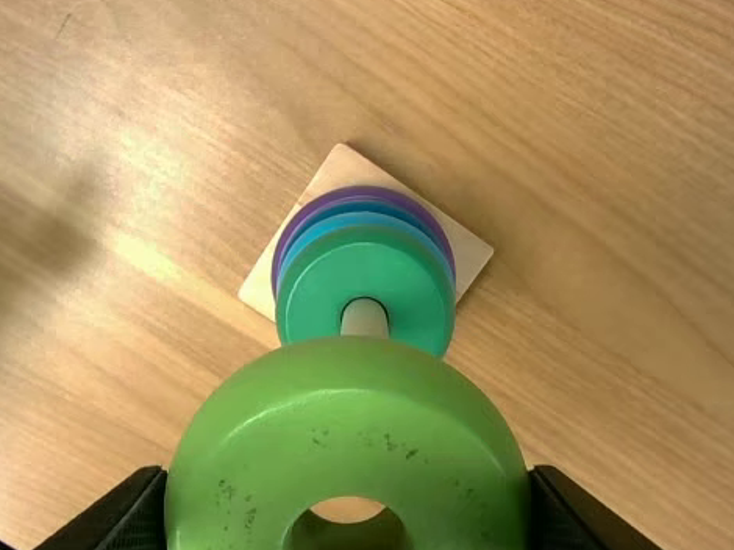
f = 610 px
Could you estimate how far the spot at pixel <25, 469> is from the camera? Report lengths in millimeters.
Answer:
about 312 mm
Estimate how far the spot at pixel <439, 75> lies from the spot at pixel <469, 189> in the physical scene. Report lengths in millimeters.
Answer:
about 53 mm
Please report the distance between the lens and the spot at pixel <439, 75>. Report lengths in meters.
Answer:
about 0.274 m
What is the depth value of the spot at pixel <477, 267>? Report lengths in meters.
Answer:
about 0.272 m
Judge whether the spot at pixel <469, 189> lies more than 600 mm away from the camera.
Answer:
nope
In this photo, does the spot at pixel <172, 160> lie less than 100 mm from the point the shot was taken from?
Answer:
nope
